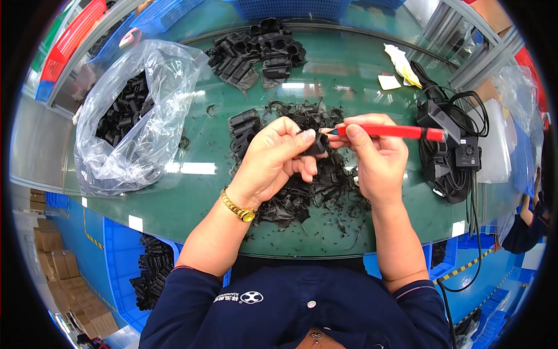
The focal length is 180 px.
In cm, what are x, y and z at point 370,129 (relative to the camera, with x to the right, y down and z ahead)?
(10.1, -4.7, 18.7)

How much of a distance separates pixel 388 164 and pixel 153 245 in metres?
0.93

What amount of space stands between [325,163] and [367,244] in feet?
0.59

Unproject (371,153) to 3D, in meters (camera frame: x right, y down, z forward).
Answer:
(0.100, -0.018, 0.185)

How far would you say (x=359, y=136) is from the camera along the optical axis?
0.615 ft

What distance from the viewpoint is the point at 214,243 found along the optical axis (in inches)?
9.40

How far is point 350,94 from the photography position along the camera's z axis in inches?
26.96

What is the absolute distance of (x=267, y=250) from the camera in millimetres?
313

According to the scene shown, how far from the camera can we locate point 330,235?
311 mm

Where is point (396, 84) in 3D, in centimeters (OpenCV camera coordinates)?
(28.3, -21.3, 34.5)

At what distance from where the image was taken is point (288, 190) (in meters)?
0.31

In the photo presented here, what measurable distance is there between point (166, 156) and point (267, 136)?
280 millimetres

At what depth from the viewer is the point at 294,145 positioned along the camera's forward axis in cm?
21.4

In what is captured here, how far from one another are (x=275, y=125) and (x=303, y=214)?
0.16 meters

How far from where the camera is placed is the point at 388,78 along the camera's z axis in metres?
0.35

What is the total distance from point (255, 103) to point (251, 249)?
0.993ft

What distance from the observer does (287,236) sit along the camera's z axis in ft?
1.04
